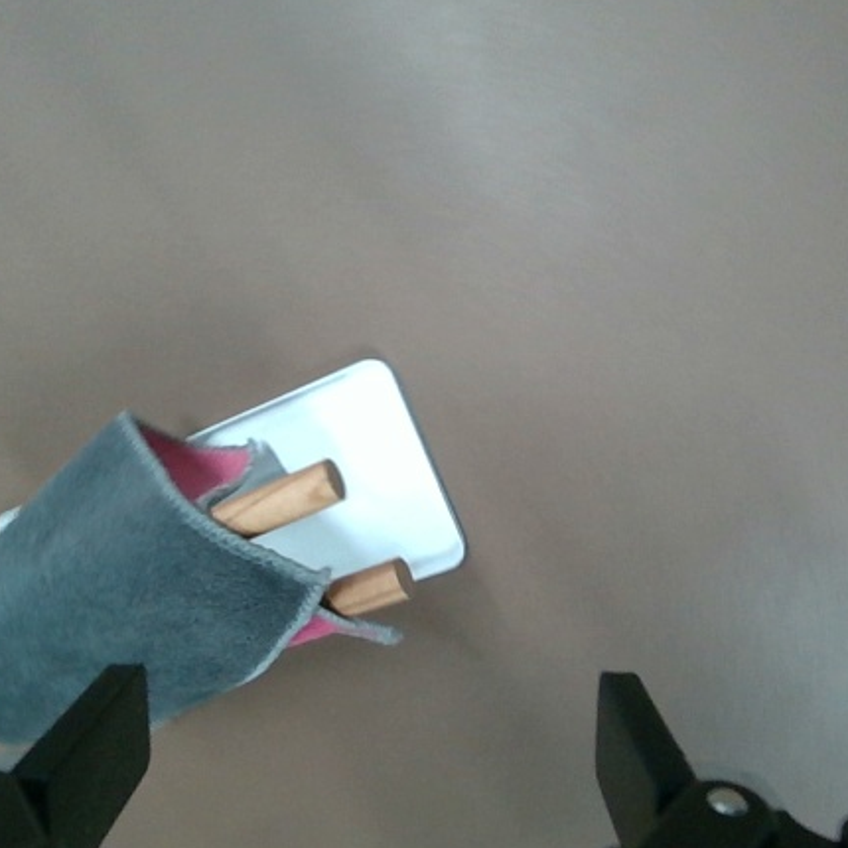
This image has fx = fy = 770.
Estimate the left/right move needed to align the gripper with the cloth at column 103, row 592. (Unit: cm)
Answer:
The horizontal offset in the image from the tool tip to the cloth at column 103, row 592 is 9.8 centimeters to the left.
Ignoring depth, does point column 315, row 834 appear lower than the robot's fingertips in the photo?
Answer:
Yes.
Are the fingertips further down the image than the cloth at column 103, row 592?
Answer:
Yes.
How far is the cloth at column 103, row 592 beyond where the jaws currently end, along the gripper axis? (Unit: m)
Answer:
The axial distance from the jaws to the cloth at column 103, row 592 is 0.095 meters.
